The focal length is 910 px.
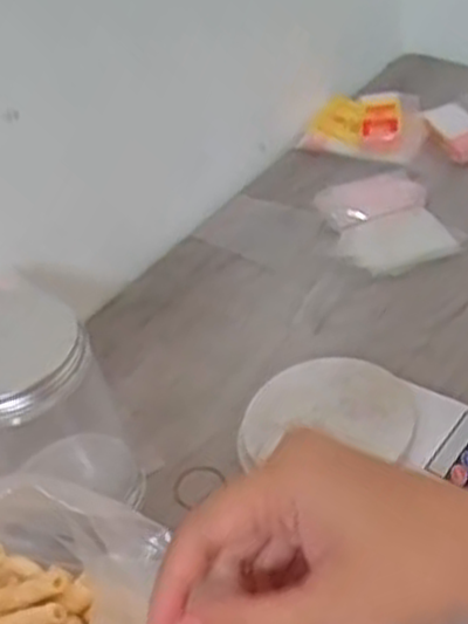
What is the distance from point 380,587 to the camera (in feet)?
0.86

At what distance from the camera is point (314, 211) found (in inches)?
38.29

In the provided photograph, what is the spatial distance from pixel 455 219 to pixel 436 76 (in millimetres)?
287

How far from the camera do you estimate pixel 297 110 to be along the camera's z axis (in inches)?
43.34

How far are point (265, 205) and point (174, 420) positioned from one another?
0.30 meters

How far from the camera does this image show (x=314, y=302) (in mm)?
884

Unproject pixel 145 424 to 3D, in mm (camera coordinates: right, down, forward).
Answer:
(-76, 100, 803)

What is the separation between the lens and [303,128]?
1097 millimetres

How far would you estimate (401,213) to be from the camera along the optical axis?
94.6 cm

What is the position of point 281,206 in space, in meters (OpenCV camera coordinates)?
(0.053, -0.108, 0.991)

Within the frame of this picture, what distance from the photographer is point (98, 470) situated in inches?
25.51

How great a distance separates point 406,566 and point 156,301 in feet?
2.20

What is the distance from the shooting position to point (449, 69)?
1.16 meters

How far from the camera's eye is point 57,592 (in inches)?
18.24

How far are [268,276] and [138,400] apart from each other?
189 millimetres

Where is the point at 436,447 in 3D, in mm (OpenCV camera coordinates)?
(160, 107, 699)
